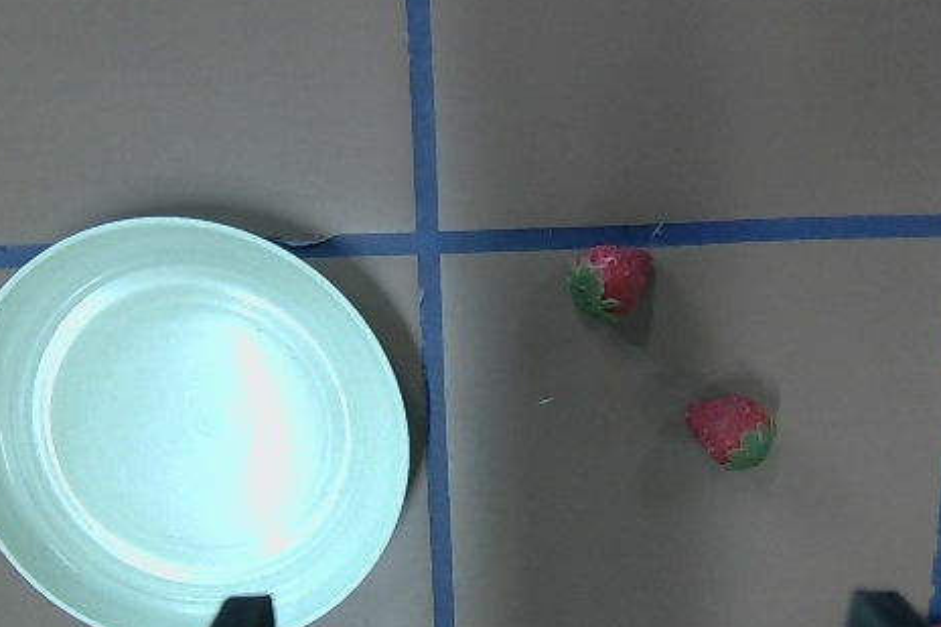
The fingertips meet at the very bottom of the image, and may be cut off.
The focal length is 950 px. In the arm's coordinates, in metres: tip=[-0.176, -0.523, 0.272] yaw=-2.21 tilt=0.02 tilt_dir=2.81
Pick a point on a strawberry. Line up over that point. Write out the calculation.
Strawberry: at (611, 279)
Where the gripper would land: (526, 338)
Error right in the image ≈ 0.034 m
Error up in the image ≈ 0.029 m
Image right, in the arm's axes = (cos(yaw), sin(yaw)) = (cos(-2.21), sin(-2.21)) = (-0.597, -0.803)
Image up, in the arm's axes = (-sin(yaw), cos(yaw)) = (0.803, -0.597)
Move = error right × image right + error up × image up = 0.034 × (-0.597, -0.803) + 0.029 × (0.803, -0.597) = (0.003, -0.045) m
New position = tip + move = (-0.176, -0.523) + (0.003, -0.045) = (-0.173, -0.568) m
Distance to move = √(0.003² + (-0.045)²) = 0.045 m
Lined up before moving (within 0.02 m)? 0.045 ≥ 0.02, so no
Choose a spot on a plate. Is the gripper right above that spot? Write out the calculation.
Plate: at (183, 421)
Where the gripper would land: (526, 338)
Error right in the image ≈ -0.155 m
Error up in the image ≈ -0.035 m
Image right, in the arm's axes = (cos(yaw), sin(yaw)) = (cos(-2.21), sin(-2.21)) = (-0.597, -0.803)
Image up, in the arm's axes = (-sin(yaw), cos(yaw)) = (0.803, -0.597)
Move = error right × image right + error up × image up = -0.155 × (-0.597, -0.803) + (-0.035) × (0.803, -0.597) = (0.064, 0.145) m
New position = tip + move = (-0.176, -0.523) + (0.064, 0.145) = (-0.112, -0.378) m
Distance to move = √(0.064² + 0.145²) = 0.158 m
Lined up (within 0.02 m)? 0.158 ≥ 0.02, so no
